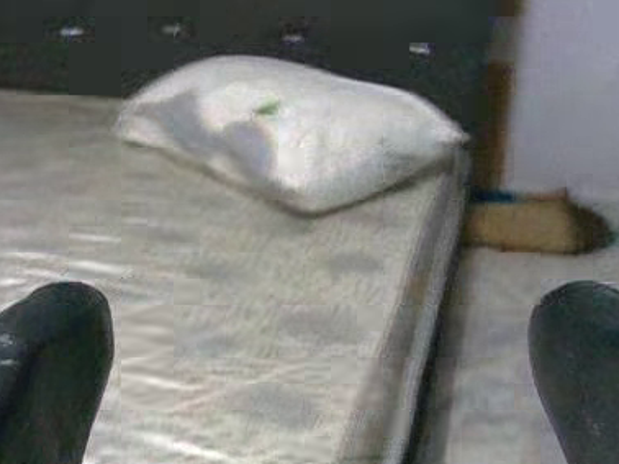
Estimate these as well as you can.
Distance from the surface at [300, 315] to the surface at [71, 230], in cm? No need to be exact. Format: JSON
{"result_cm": 36}
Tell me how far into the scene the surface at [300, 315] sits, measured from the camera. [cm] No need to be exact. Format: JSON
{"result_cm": 73}
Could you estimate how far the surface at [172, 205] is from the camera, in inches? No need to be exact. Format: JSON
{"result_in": 38}
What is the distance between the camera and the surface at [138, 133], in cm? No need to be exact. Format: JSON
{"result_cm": 123}
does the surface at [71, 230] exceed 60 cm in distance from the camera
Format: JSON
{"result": true}
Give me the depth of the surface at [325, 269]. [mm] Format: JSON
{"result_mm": 816}
